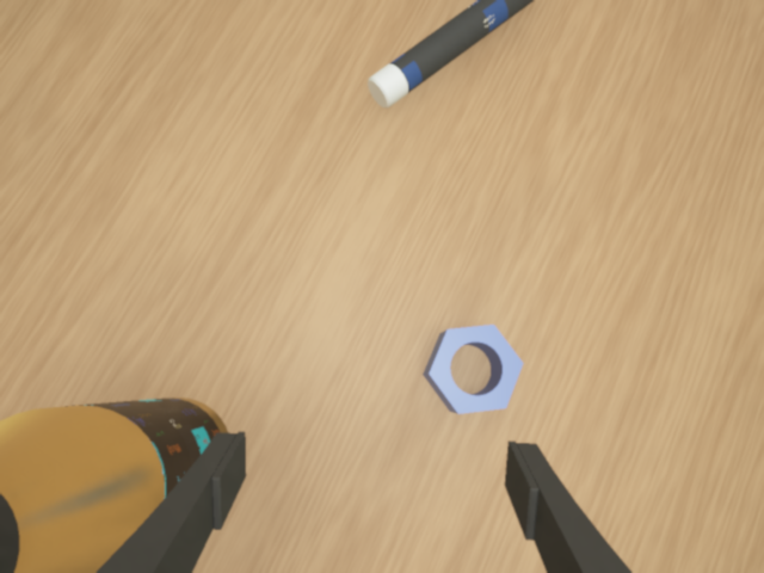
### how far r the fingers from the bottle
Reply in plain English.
Estimated at 7 centimeters.

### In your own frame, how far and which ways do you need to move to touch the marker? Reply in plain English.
It's 3 centimeters right, 13 centimeters up and 17 centimeters forward.

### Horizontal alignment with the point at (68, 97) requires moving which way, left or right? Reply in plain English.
I'm going with left.

